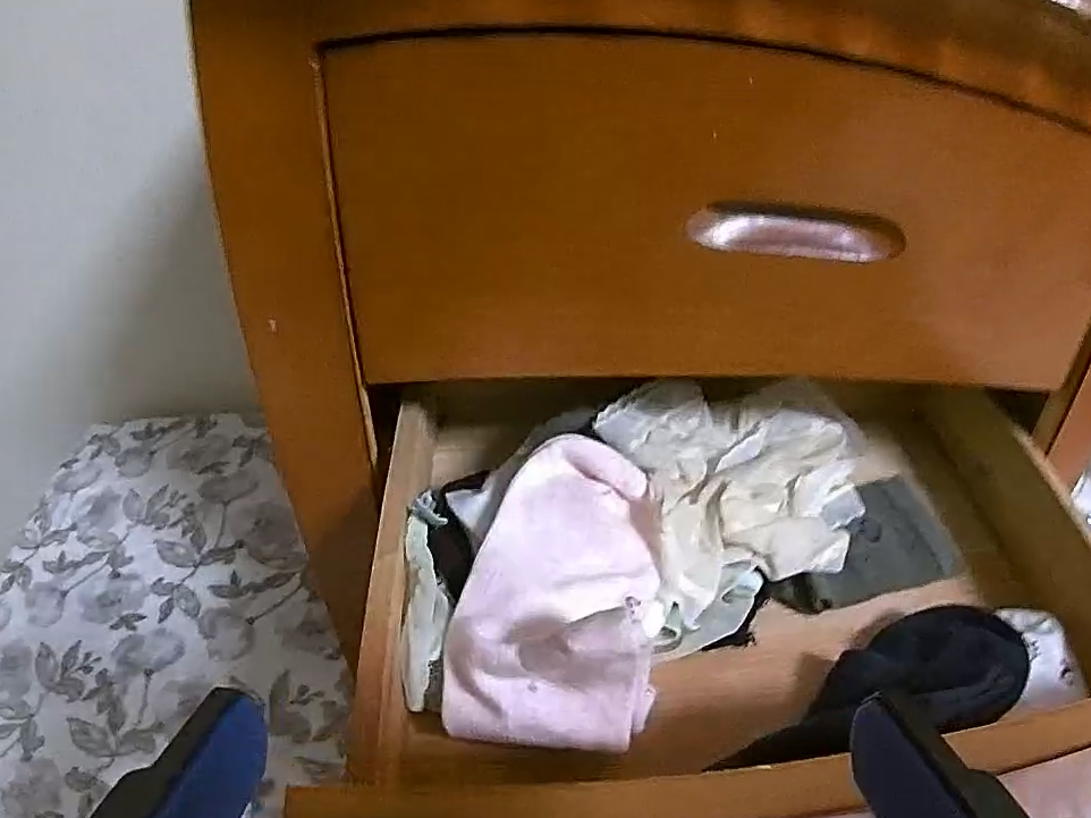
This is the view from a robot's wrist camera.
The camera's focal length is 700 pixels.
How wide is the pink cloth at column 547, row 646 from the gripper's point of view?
approximately 0.082m

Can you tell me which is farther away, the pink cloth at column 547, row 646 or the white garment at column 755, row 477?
the white garment

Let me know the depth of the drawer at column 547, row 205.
approximately 0.249m

